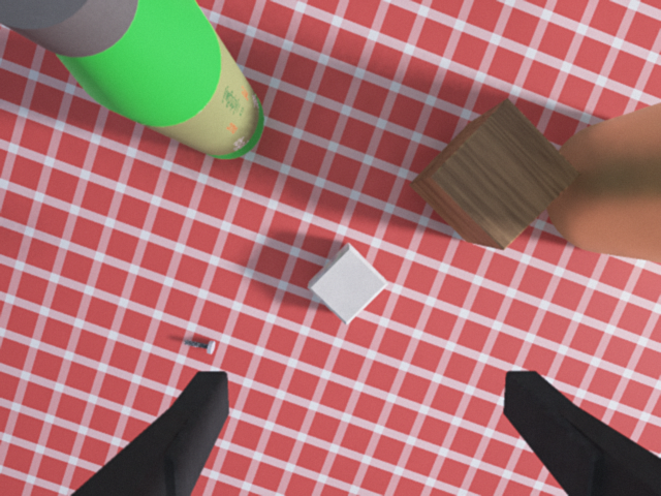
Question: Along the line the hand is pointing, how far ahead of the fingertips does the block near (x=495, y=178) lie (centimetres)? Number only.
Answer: 5.8

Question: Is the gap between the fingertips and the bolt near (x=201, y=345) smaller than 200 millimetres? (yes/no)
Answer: yes

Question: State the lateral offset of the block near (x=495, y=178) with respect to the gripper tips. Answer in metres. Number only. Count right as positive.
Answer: 0.060

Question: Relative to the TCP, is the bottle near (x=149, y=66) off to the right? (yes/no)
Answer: no

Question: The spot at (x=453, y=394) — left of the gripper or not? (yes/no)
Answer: no

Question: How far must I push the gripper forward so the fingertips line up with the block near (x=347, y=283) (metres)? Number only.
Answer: 0.082

